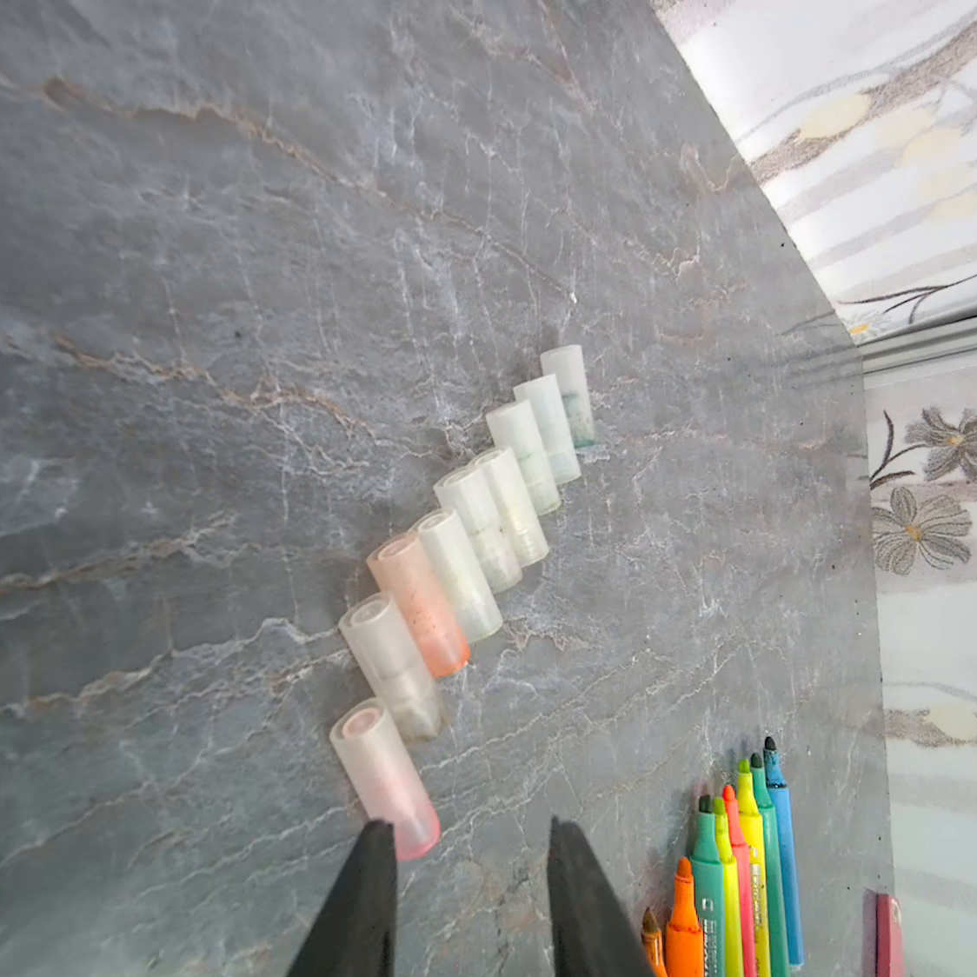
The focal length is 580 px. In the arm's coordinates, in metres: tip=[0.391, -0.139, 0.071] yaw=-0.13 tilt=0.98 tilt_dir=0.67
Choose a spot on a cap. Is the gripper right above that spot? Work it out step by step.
Cap: pixel (368, 744)
Going straight down, the gripper lands at: (280, 783)
Offset right in the image ≈ 0.016 m
Offset up in the image ≈ 0.008 m
Image right, in the arm's axes = (cos(yaw), sin(yaw)) = (cos(-0.13), sin(-0.13)) = (0.992, -0.130)
Image up, in the arm's axes = (-sin(yaw), cos(yaw)) = (0.130, 0.992)
Move = offset right × image right + offset up × image up = 0.016 × (0.992, -0.130) + 0.008 × (0.130, 0.992) = (0.017, 0.006) m
Target = tip + move = (0.391, -0.139) + (0.017, 0.006) = (0.408, -0.133) m
Length of the move = √(0.017² + 0.006²) = 0.018 m
Lined up (within 0.02 m)? 0.018 < 0.02, so yes
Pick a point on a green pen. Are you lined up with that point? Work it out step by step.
Green pen: pixel (756, 766)
Going straight down, the gripper lands at: (280, 783)
Offset right in the image ≈ 0.286 m
Offset up in the image ≈ -0.040 m, ignoring height (the point only appears above the landing spot because of the viewpoint)
Image right, in the arm's axes = (cos(yaw), sin(yaw)) = (cos(-0.13), sin(-0.13)) = (0.992, -0.130)
Image up, in the arm's axes = (-sin(yaw), cos(yaw)) = (0.130, 0.992)
Move = offset right × image right + offset up × image up = 0.286 × (0.992, -0.130) + (-0.040) × (0.130, 0.992) = (0.279, -0.077) m
Target = tip + move = (0.391, -0.139) + (0.279, -0.077) = (0.670, -0.216) m
Length of the move = √(0.279² + (-0.077)²) = 0.289 m
Lined up (within 0.02 m)? 0.289 ≥ 0.02, so no
